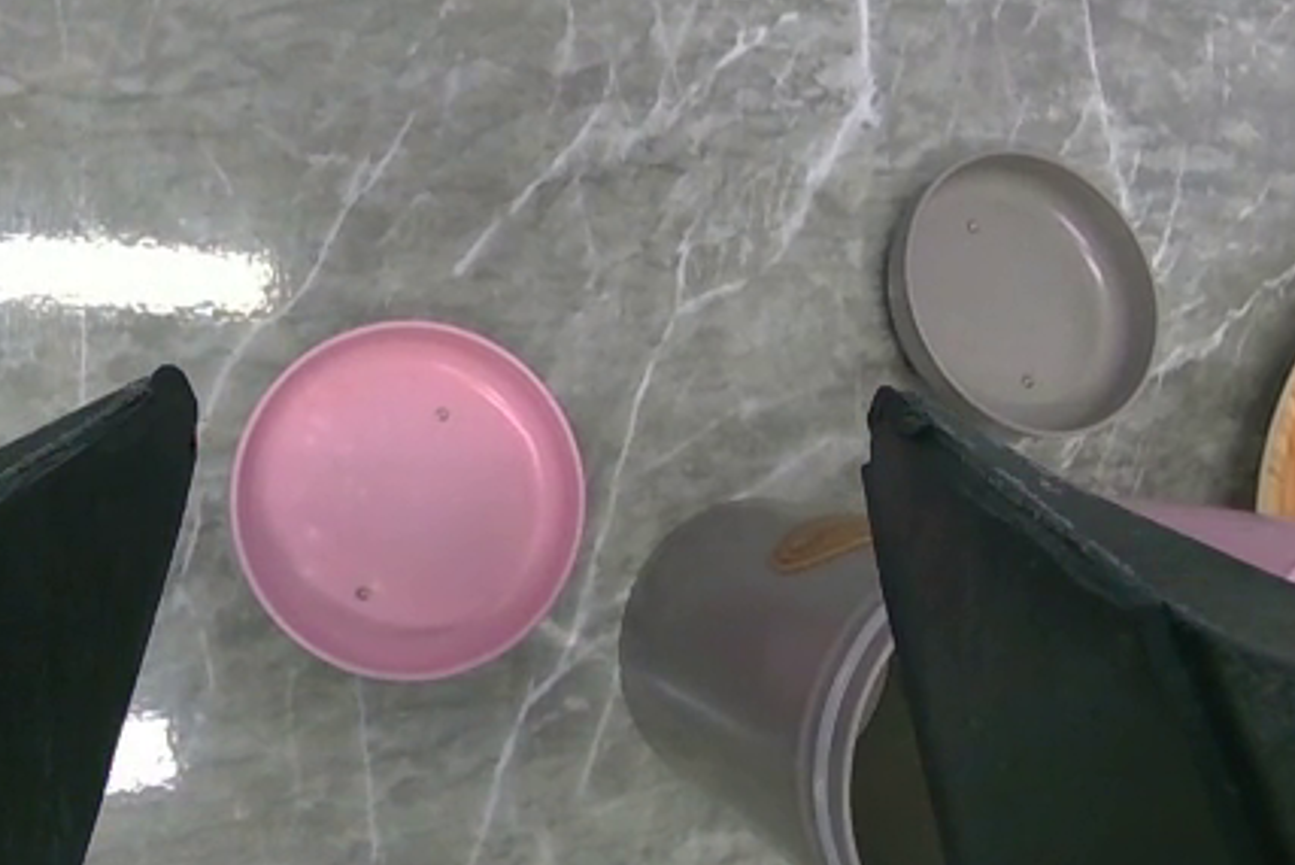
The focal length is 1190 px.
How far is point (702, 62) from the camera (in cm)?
44.8
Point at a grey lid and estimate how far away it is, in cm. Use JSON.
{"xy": [1023, 289], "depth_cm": 47.0}
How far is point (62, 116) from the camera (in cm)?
38.2
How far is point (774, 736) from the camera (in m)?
0.305
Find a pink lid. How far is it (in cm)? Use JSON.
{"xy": [410, 493], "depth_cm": 39.4}
